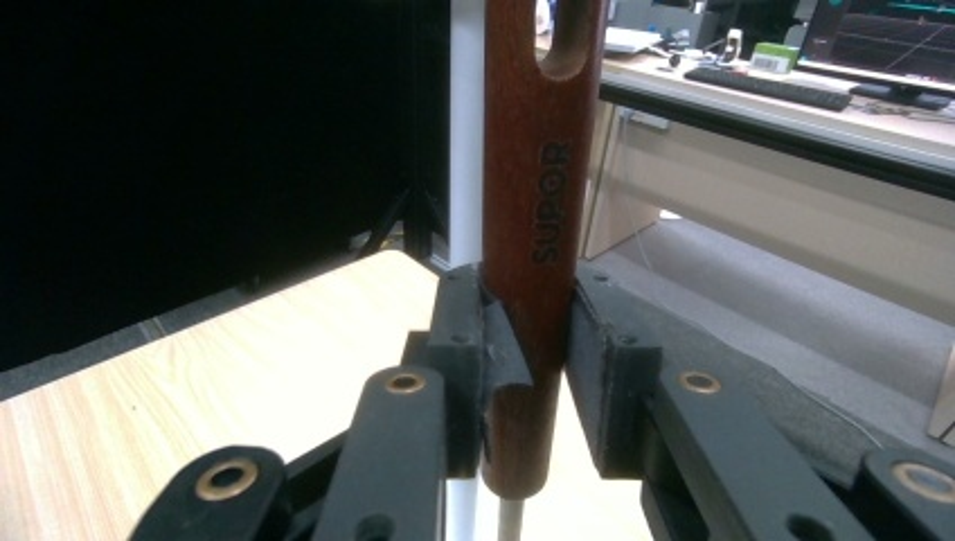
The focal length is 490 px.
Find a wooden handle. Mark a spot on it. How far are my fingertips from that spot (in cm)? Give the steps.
Where the fingertips would meet: pixel (515, 298), depth ≈ 11.2 cm
Wooden handle: pixel (539, 95), depth ≈ 7.5 cm
Ahead = object depth - fingertip depth = 7.5 - 11.2 = -3.7 cm
Right of the fingertips ≈ 0.1 cm
Down from the fingertips ≈ -3.3 cm
Total distance = √(ahead² + right² + down²) = √((-3.7)² + 0.1² + (-3.3)²) = 5.0 cm
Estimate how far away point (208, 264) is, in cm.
135.2
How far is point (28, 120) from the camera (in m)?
0.94
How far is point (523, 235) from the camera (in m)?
0.08
